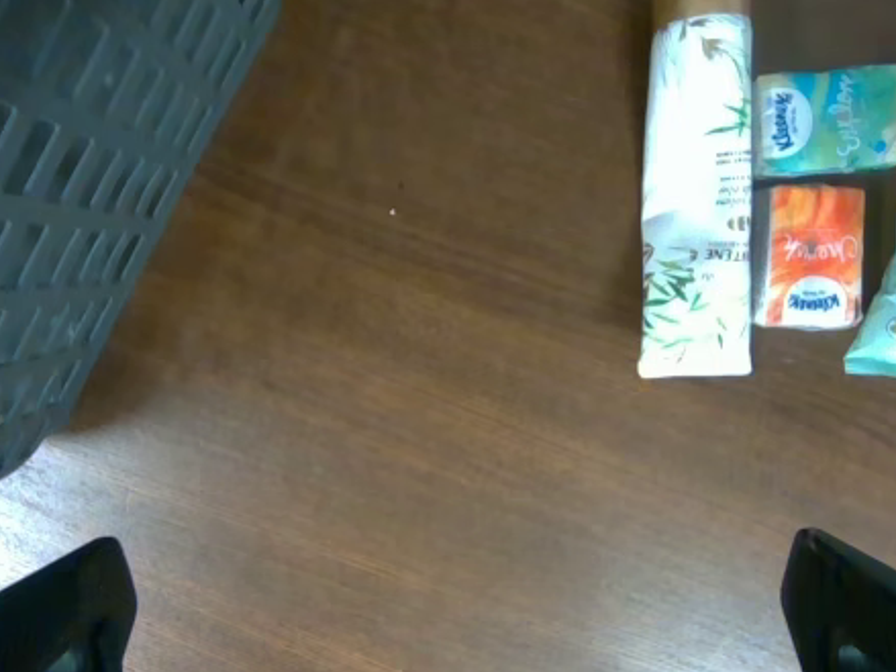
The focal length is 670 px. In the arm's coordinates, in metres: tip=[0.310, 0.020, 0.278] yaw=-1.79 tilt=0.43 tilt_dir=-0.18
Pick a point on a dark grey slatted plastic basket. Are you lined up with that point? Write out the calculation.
Dark grey slatted plastic basket: at (23, 88)
Spot straight below the gripper: (470, 380)
Error right in the picture ~ -0.136 m
Error up in the picture ~ 0.104 m
Picture right, in the arm's axes = (cos(yaw), sin(yaw)) = (cos(-1.79), sin(-1.79)) = (-0.217, -0.976)
Picture up, in the arm's axes = (-sin(yaw), cos(yaw)) = (0.976, -0.217)
Move = error right * picture right + error up * picture up = -0.136 * (-0.217, -0.976) + 0.104 * (0.976, -0.217) = (0.131, 0.110) m
New position = tip + move = (0.310, 0.020) + (0.131, 0.110) = (0.441, 0.130) m
Distance to move = sqrt(0.131**2 + 0.110**2) = 0.171 m
Lined up (within 0.02 m)? 0.171 >= 0.02, so no
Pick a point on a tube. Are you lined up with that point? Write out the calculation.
Tube: at (699, 101)
Spot straight below the gripper: (470, 380)
Error right in the picture ~ 0.112 m
Error up in the picture ~ 0.146 m
Picture right, in the arm's axes = (cos(yaw), sin(yaw)) = (cos(-1.79), sin(-1.79)) = (-0.217, -0.976)
Picture up, in the arm's axes = (-sin(yaw), cos(yaw)) = (0.976, -0.217)
Move = error right * picture right + error up * picture up = 0.112 * (-0.217, -0.976) + 0.146 * (0.976, -0.217) = (0.118, -0.141) m
New position = tip + move = (0.310, 0.020) + (0.118, -0.141) = (0.428, -0.121) m
Distance to move = sqrt(0.118**2 + (-0.141)**2) = 0.184 m
Lined up (within 0.02 m)? 0.184 >= 0.02, so no
